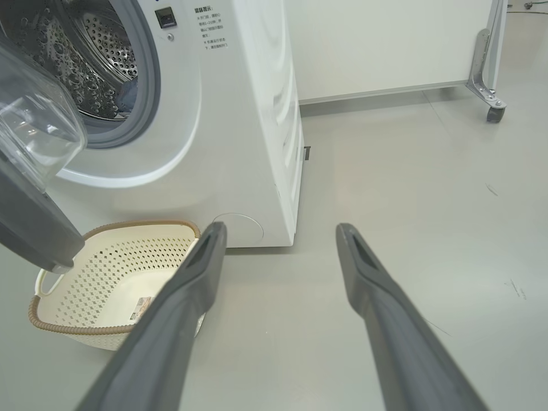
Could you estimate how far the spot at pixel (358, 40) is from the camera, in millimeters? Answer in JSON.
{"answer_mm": 860}
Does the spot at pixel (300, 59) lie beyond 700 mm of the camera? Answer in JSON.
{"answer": true}
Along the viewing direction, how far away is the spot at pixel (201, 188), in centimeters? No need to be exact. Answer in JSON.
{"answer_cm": 49}
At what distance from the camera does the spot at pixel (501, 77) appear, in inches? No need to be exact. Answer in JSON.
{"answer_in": 40}
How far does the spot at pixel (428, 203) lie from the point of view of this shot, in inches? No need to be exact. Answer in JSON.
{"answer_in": 25}
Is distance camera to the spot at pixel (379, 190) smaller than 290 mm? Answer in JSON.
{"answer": false}
